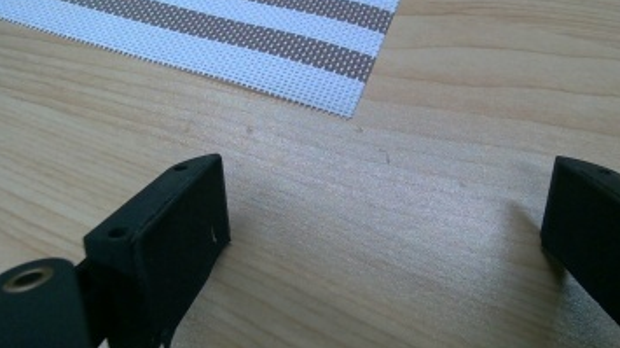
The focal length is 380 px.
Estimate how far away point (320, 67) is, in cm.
12.6
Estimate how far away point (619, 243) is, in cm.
6.7
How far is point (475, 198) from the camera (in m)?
0.105
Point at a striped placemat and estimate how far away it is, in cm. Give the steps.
Location: (261, 13)
Edges: (32, 27), (386, 27)
Apparent size = 386 − 32 = 354 px
Physical size ≈ 12.8 cm
Distance = focal length × physical size ÷ apparent size = 380 × 12.8 ÷ 354 = 13.7 cm
